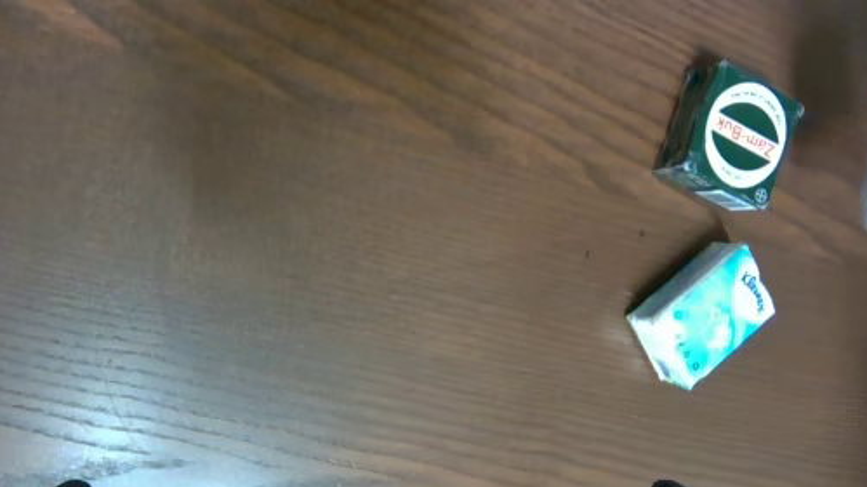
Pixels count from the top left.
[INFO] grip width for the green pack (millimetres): 65
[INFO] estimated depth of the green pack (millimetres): 304
